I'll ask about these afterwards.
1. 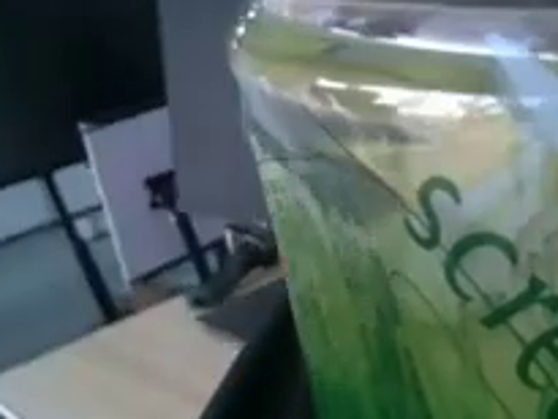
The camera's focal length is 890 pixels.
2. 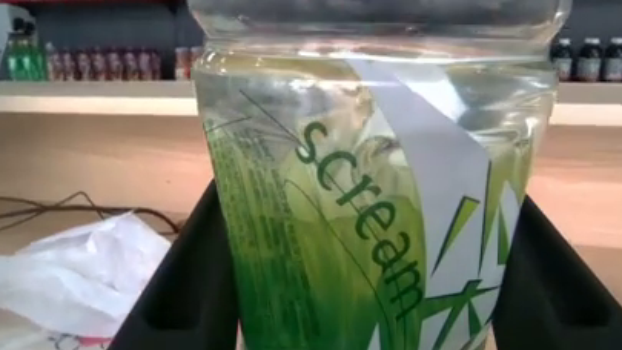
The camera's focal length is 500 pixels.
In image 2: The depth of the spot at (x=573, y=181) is 547 mm.
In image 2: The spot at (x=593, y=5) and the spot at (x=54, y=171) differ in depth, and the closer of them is the spot at (x=54, y=171).
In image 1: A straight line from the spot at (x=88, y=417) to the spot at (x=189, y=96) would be 409 mm long.
